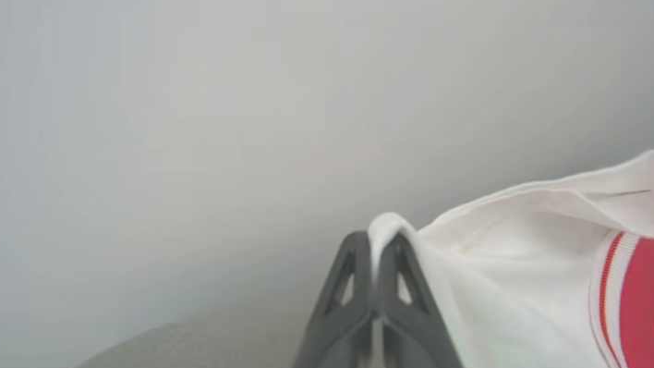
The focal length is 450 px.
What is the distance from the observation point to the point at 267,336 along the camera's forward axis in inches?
16.63

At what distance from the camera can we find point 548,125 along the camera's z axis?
57.7 centimetres

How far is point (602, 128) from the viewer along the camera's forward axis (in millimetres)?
601

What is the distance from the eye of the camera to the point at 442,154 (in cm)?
57.9
